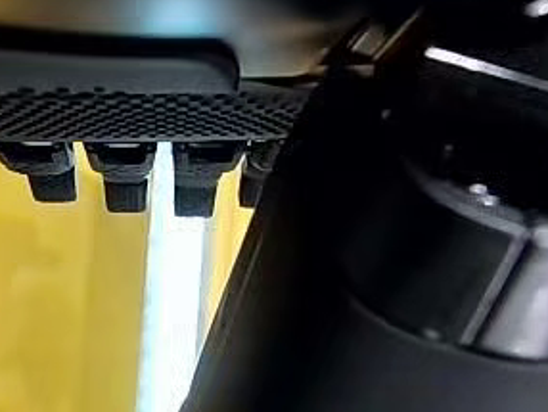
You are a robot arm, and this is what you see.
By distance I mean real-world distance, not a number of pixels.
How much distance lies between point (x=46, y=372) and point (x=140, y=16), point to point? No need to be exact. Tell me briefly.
Looks like 68 cm.
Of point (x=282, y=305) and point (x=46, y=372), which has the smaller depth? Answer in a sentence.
Point (x=282, y=305) is closer to the camera.
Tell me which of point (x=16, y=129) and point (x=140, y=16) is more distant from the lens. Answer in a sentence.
It's point (x=16, y=129).
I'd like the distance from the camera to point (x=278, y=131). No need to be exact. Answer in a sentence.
Point (x=278, y=131) sits about 10 cm away.
